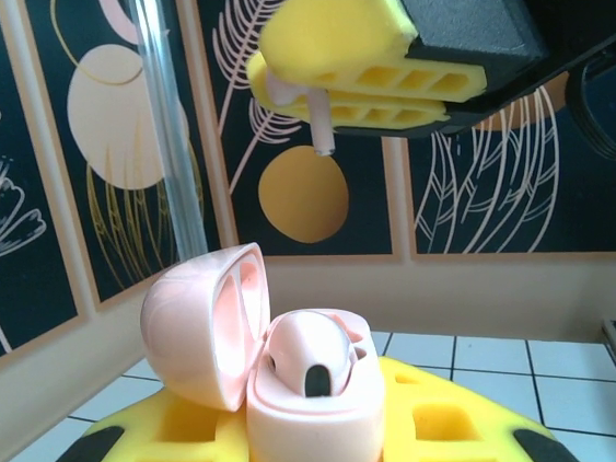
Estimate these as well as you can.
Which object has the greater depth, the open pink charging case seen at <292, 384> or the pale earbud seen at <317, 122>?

the pale earbud

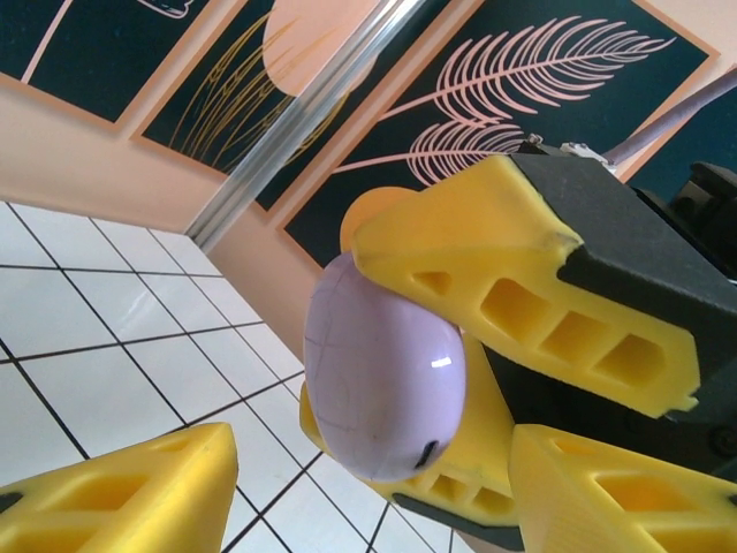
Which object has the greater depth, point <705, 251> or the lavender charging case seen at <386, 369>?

point <705, 251>

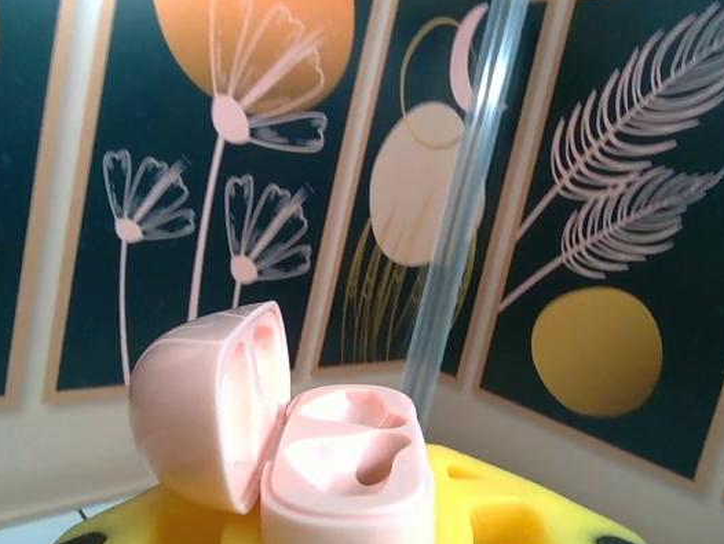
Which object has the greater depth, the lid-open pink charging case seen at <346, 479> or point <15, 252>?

point <15, 252>

